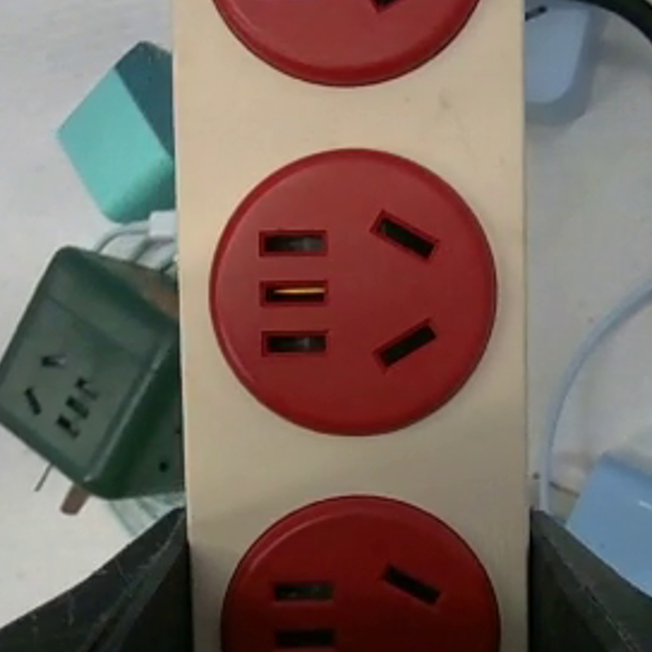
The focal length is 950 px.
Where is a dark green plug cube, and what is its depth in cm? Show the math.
Location: (89, 379)
Edges: (79, 250), (86, 489)
Apparent size = sqrt((86 - 79)^2 + (489 - 250)^2) = 239 px
Physical size ≈ 6.9 cm
Depth = focal length * physical size / apparent size = 950 * 6.9 / 239 = 27.4 cm
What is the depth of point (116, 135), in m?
0.297
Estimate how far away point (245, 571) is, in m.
0.122
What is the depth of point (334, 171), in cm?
11.7
